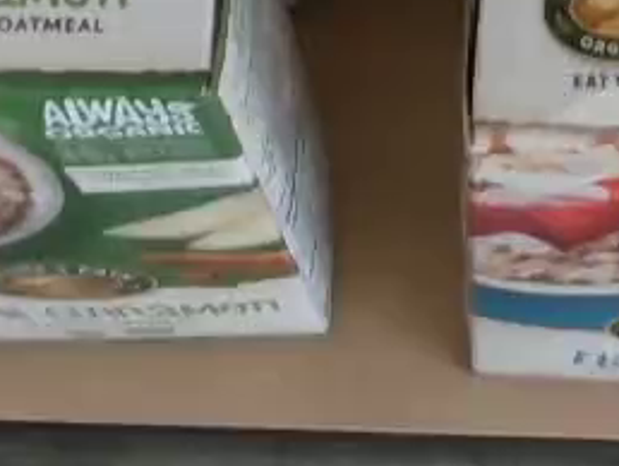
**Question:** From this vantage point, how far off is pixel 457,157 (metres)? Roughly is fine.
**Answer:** 0.47 metres

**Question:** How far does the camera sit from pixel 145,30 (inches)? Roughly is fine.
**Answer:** 11 inches

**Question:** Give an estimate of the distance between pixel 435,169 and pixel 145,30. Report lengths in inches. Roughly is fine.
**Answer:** 8 inches

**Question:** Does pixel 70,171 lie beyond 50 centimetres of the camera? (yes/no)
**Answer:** No

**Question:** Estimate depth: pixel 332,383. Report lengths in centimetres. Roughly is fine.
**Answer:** 46 centimetres

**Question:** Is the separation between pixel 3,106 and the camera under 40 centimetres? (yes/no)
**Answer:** Yes

